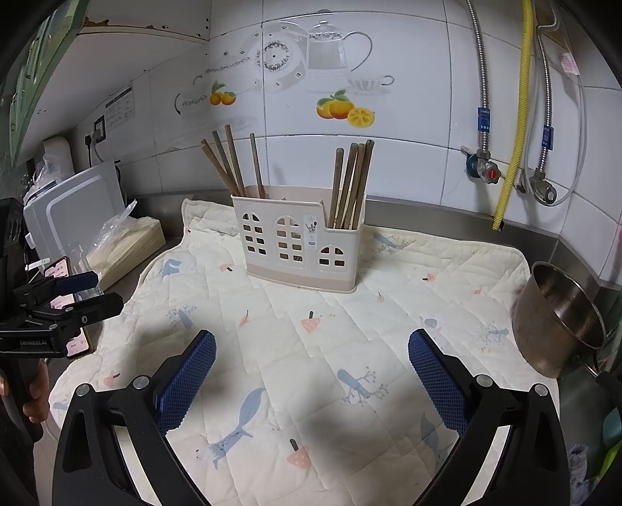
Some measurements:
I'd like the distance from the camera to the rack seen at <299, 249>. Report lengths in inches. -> ~12.8 inches
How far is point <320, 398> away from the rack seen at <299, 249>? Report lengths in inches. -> ~7.6 inches
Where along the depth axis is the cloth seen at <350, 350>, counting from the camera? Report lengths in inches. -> ~10.2 inches
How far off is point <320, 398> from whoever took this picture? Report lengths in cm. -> ~21.2 centimeters
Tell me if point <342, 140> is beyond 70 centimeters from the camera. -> no
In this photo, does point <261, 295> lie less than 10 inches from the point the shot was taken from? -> no
